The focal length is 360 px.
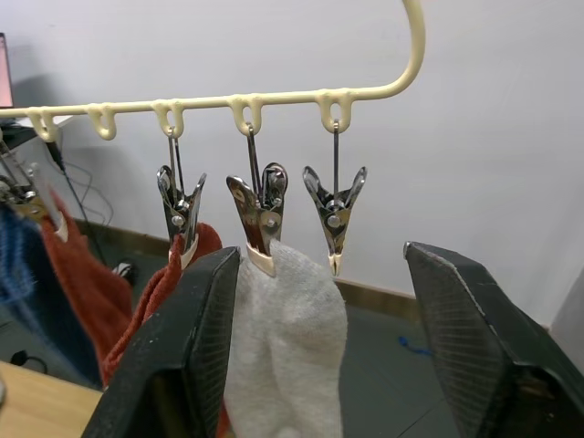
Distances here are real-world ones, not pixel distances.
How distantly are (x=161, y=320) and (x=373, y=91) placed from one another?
0.12 meters

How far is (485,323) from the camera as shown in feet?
0.21

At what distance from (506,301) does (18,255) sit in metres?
0.27

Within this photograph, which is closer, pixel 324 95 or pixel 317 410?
pixel 324 95

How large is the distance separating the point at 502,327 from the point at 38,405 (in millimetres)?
405

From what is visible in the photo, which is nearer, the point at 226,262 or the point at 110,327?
the point at 226,262

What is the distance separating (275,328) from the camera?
188mm

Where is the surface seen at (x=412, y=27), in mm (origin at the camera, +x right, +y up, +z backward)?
(43, 66, -123)

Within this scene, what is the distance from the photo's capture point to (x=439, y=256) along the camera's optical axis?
88mm

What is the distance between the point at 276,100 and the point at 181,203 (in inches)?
2.67

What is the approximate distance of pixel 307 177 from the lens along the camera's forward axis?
16.6 cm

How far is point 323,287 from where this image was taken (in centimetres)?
16.5

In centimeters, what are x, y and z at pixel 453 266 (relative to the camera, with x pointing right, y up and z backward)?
(3.6, -1.1, -8.0)

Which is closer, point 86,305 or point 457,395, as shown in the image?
point 457,395

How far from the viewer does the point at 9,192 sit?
0.702ft

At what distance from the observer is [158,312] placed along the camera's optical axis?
7.1cm

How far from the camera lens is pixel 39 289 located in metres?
0.24

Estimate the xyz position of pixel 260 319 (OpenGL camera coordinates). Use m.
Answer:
(-0.017, -0.055, -0.190)

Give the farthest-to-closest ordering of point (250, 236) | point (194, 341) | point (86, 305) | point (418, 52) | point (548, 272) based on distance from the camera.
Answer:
point (548, 272) > point (86, 305) > point (250, 236) > point (418, 52) > point (194, 341)

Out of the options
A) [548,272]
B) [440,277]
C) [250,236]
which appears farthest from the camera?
[548,272]

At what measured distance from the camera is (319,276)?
0.551ft

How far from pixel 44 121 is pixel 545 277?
1.08 m

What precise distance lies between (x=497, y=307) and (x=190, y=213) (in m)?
0.14
